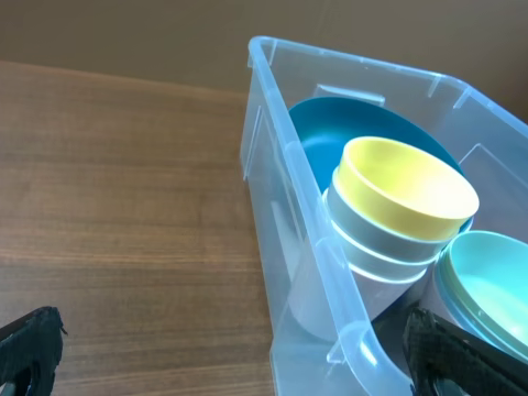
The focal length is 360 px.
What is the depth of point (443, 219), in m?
0.181
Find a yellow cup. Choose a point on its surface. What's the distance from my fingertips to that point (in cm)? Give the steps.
Where the fingertips would meet: at (231, 325), depth: about 9.5 cm
Yellow cup: at (404, 188), depth: about 22.6 cm
Forward = object depth - fingertip depth = 22.6 - 9.5 = 13.1 cm
Right of the fingertips: about 10.8 cm
Down from the fingertips: about -4.0 cm
Distance = sqrt(forward^2 + right^2 + down^2) = sqrt(13.1^2 + 10.8^2 + (-4.0)^2) = 17.4 cm
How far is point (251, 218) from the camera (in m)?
0.365
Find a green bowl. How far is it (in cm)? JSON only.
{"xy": [514, 287], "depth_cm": 29.1}
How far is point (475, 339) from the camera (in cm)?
7.4
